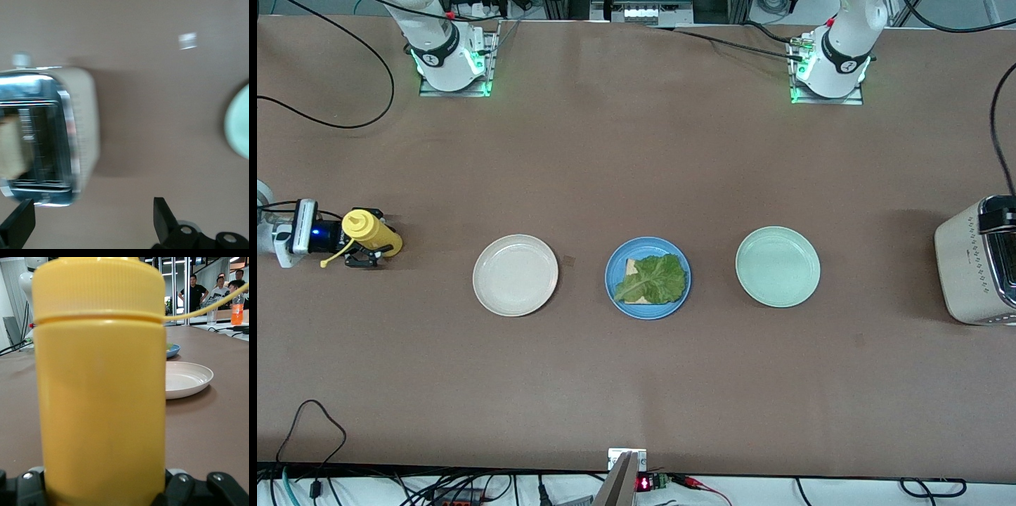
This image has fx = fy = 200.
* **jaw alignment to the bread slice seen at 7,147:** left 151 mm, up 16 mm
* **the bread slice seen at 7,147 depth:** 318 mm
